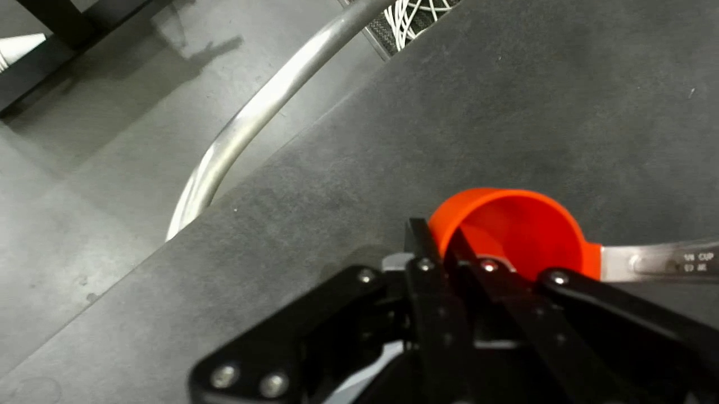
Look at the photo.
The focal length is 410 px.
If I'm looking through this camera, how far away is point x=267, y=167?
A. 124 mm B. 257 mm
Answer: B.
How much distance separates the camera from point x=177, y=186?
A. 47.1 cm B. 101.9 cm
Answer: B.
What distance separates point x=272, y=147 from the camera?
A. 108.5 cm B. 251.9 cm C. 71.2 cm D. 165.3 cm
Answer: A.
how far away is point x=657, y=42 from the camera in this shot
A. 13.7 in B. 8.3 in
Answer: A.
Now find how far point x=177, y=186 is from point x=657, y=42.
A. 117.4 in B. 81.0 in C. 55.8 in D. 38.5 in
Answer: D.
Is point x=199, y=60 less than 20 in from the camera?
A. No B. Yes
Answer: A.
